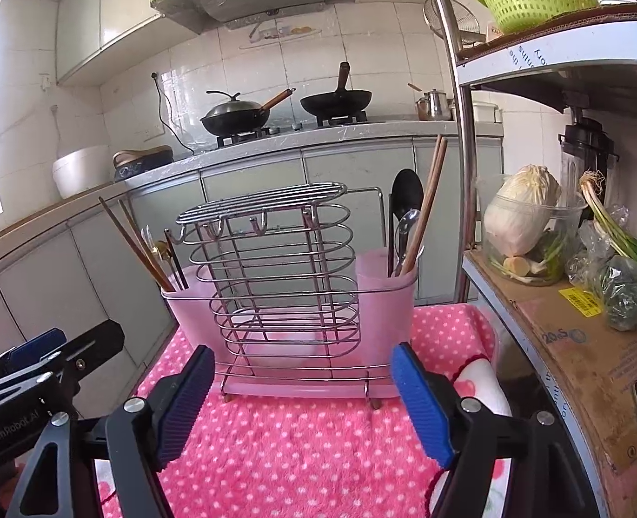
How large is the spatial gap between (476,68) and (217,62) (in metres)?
1.460

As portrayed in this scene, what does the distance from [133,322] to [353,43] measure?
173.6 centimetres

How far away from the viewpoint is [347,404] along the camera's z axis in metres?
0.308

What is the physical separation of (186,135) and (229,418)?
5.280 feet

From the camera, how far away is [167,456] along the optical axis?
0.061 metres

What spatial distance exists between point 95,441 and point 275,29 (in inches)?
68.45

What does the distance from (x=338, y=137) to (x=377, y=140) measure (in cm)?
13.8

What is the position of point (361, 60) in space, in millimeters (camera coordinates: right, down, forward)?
(245, -1059, 1249)

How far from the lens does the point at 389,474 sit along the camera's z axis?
21.5 cm

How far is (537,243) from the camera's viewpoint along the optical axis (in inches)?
15.63

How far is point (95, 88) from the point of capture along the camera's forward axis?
4.015ft

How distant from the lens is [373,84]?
1305mm

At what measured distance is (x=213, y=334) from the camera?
0.313m

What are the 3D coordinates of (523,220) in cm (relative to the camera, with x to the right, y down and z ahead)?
(33.8, -6.6, 37.9)

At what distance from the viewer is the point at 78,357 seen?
9.2 cm

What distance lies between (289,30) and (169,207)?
3.743 feet

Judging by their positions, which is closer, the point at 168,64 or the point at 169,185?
the point at 169,185

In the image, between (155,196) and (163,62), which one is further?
(163,62)

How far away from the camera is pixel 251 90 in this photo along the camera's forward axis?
1339 millimetres

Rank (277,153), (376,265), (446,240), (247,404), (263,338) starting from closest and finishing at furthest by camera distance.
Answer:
(376,265), (247,404), (263,338), (277,153), (446,240)

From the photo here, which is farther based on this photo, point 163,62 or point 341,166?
point 163,62

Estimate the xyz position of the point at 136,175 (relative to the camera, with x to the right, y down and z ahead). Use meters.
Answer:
(-0.767, -0.368, 1.008)

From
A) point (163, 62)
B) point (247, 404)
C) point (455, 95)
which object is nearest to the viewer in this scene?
point (247, 404)
